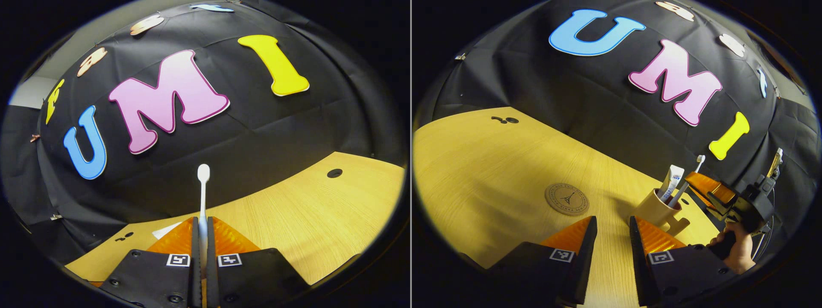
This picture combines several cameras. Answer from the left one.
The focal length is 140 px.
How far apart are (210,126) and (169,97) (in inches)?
6.46

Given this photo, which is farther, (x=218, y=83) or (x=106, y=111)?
(x=106, y=111)

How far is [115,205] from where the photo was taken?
0.53 m

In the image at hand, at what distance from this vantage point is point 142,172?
457 mm

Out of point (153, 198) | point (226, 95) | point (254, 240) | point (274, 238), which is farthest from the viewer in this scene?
point (153, 198)

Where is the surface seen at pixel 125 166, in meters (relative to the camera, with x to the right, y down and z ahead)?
(-0.302, 0.054, 0.458)

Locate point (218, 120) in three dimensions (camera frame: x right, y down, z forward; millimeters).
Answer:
(39, -109, 387)

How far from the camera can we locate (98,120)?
0.42m

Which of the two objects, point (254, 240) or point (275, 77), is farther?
point (275, 77)

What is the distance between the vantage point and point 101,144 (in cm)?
43.6

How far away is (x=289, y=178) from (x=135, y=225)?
752 mm

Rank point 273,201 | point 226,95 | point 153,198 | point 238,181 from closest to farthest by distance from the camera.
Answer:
point 273,201
point 226,95
point 238,181
point 153,198

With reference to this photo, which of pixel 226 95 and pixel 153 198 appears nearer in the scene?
pixel 226 95

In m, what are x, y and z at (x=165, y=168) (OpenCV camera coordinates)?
(-0.130, 0.054, 0.445)

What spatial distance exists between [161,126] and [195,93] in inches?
6.01

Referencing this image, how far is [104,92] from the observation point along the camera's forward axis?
0.39 meters

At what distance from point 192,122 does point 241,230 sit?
0.36 m

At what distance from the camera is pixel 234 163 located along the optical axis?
413 millimetres

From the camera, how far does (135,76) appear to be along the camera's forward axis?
1.243ft

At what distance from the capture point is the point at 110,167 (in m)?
0.47

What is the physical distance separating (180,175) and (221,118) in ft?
0.79

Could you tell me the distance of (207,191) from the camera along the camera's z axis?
18.06 inches

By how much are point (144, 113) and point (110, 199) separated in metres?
0.50
